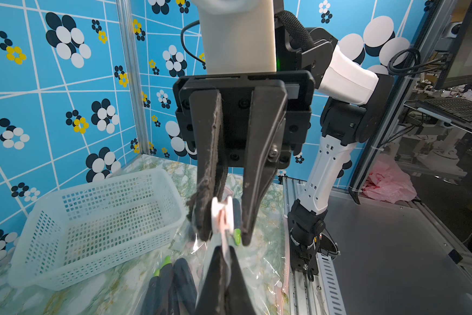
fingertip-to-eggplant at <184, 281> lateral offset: Left: 0.086 m.
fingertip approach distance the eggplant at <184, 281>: 0.193 m.
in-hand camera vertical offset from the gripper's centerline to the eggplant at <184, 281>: Down: 0.360 m.
